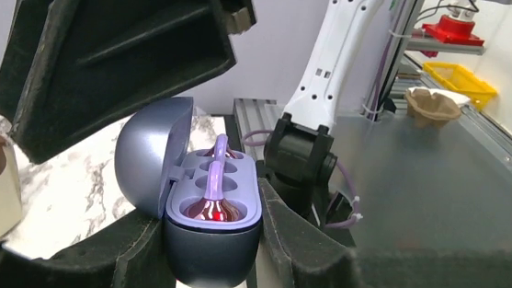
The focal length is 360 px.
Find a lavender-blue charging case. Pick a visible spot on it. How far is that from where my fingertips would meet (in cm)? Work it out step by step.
Where the fingertips would meet: at (217, 187), depth: about 14.9 cm
Lavender-blue charging case: at (162, 178), depth: about 9.0 cm
Forward = object depth - fingertip depth = 9.0 - 14.9 = -5.9 cm
Right of the fingertips: about -1.1 cm
Down from the fingertips: about -1.0 cm
Total distance = sqrt(forward^2 + right^2 + down^2) = sqrt((-5.9)^2 + (-1.1)^2 + (-1.0)^2) = 6.1 cm
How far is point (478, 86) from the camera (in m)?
2.55
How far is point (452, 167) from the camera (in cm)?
66.1
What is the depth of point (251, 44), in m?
0.70
